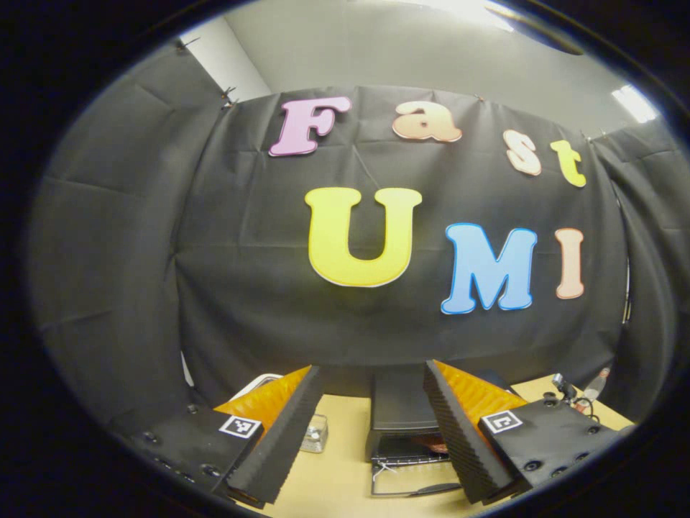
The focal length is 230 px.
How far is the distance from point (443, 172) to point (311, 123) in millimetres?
525

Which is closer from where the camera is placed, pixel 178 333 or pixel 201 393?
pixel 178 333

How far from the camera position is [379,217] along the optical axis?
0.673 metres

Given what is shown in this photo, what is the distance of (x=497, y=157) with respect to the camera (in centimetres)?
63.1

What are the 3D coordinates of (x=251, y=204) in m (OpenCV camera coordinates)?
(-0.314, -0.204, 0.703)

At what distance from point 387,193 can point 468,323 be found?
522 millimetres

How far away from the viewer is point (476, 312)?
0.609 metres

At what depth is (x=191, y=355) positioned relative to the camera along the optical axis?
0.716 meters

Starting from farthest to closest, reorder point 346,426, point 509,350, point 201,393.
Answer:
point 201,393, point 509,350, point 346,426

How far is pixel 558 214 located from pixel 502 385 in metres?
0.749

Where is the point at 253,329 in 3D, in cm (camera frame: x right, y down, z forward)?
(-29.9, 25.5, 66.8)

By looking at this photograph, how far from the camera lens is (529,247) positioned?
0.599m

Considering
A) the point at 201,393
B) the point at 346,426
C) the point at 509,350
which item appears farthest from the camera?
the point at 201,393

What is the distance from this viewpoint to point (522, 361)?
567 millimetres

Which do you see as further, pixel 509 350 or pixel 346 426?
pixel 509 350

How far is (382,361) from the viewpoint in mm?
628

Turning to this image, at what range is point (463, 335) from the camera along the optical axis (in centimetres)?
60.7

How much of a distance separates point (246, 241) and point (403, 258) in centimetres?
48.7

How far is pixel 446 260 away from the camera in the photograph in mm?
634

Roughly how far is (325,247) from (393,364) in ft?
1.487

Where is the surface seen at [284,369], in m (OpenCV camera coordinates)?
(-0.212, 0.416, 0.672)

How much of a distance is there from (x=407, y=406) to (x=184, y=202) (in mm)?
993

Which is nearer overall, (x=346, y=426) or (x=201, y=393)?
(x=346, y=426)
